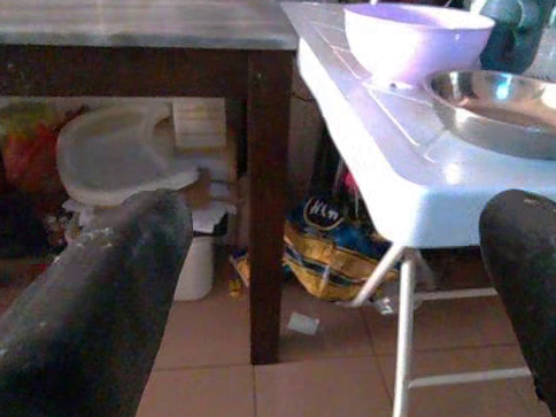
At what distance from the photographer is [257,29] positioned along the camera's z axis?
0.635 meters

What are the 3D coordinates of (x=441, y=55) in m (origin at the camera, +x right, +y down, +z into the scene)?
(0.141, -0.132, 0.387)

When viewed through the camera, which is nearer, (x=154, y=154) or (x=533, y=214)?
(x=533, y=214)

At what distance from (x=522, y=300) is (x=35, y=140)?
1.265 meters

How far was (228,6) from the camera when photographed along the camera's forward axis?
0.759 m

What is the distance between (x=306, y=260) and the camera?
3.425ft

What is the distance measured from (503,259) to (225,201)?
0.997m

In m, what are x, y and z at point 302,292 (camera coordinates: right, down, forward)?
(0.064, 0.210, 1.187)

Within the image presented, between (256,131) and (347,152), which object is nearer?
(347,152)

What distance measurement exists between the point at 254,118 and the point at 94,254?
0.623 m

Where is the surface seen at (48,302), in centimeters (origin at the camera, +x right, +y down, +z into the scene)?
(-3.0, 1.2, 6.3)

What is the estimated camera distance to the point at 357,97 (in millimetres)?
407

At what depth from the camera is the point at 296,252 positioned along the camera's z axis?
41.59 inches

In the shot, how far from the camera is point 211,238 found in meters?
1.067

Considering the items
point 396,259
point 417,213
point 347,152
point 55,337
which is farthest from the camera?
point 396,259

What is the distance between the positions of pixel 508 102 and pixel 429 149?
0.408ft

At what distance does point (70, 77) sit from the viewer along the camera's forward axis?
62.7 centimetres

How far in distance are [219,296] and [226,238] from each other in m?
0.155

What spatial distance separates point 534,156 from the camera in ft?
0.987

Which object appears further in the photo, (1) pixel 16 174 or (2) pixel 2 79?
(1) pixel 16 174

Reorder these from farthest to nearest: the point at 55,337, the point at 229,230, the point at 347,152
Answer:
the point at 229,230, the point at 347,152, the point at 55,337

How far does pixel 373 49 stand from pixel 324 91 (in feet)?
0.247

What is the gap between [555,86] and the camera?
0.367m
